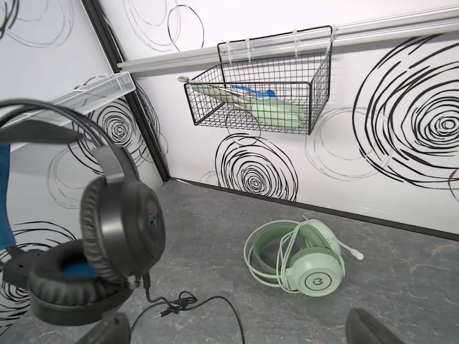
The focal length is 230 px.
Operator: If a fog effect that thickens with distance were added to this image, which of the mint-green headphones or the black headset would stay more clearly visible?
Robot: The black headset
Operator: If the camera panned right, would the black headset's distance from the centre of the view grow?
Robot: Yes
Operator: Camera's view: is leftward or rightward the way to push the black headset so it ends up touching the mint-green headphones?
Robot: Rightward
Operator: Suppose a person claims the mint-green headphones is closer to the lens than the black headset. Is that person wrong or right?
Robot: Wrong
